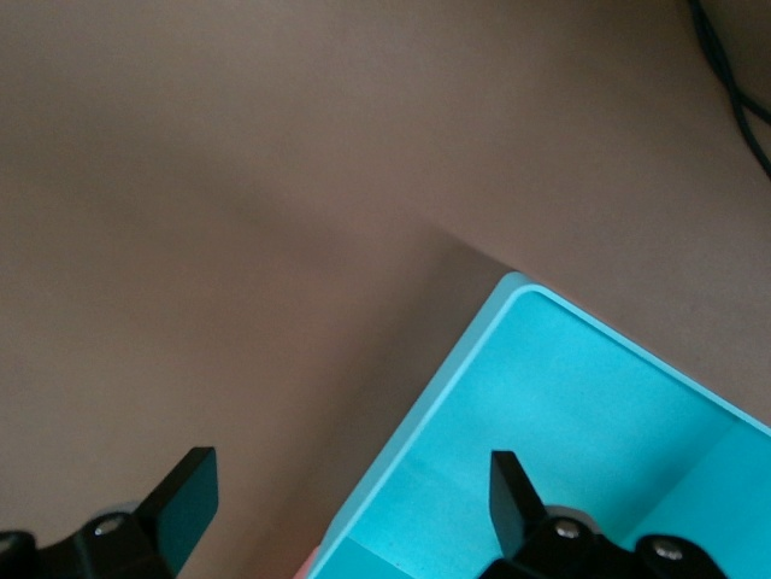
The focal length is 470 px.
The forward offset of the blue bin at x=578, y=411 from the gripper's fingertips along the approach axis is 0.20 m.
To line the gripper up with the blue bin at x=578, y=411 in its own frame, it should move 0.16 m right and 0.06 m down.
